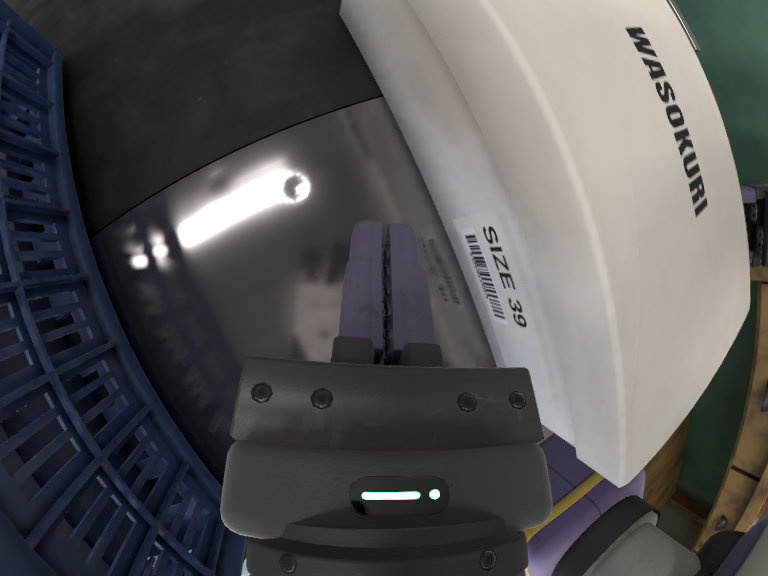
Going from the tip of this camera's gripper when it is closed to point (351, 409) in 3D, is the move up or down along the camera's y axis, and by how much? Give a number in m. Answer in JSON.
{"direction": "down", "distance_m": 0.045}

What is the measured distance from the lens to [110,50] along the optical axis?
13.5 cm

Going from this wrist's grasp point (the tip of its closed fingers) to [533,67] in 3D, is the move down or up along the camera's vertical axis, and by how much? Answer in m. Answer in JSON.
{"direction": "up", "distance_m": 0.048}

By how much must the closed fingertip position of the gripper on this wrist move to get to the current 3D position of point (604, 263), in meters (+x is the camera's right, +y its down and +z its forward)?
(0.071, 0.012, -0.041)

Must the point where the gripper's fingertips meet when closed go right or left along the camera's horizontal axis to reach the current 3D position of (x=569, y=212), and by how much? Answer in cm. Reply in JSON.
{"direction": "right", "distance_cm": 6.0}

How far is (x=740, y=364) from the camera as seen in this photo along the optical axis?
0.767 m

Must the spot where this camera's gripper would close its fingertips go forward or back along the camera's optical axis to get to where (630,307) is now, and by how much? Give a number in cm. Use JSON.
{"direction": "back", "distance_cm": 3.4}

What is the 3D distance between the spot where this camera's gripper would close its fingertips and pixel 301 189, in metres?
0.080

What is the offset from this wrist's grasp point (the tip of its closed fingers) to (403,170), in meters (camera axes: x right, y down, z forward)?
(0.013, -0.053, 0.064)

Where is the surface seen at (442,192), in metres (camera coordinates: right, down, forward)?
(0.034, -0.055, 0.180)

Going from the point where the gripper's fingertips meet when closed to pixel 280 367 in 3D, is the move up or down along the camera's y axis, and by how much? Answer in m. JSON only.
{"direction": "down", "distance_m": 0.037}

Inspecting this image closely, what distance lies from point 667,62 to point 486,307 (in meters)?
0.187

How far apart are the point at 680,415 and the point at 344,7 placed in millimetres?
322

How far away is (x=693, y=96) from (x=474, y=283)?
0.620 ft

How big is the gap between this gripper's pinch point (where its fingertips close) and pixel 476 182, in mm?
54

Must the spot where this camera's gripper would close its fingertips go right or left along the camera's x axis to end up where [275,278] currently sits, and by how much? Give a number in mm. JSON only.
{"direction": "left", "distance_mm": 63}

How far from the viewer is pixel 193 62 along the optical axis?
15.5cm

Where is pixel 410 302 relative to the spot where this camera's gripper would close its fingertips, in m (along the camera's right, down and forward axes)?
(0.008, 0.024, -0.032)

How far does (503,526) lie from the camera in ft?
0.159

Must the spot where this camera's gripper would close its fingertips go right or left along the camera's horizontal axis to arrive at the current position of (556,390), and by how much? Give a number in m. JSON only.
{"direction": "right", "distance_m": 0.092}
